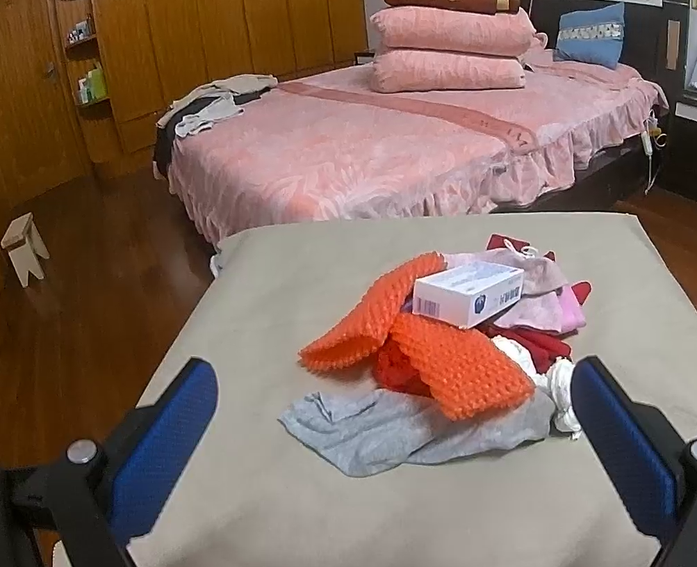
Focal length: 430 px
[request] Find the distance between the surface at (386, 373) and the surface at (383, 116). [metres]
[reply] 1.121 m
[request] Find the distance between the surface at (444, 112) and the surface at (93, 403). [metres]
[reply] 1.436 m
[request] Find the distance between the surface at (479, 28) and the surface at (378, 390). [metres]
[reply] 1.492 m
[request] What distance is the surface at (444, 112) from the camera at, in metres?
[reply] 1.240 m
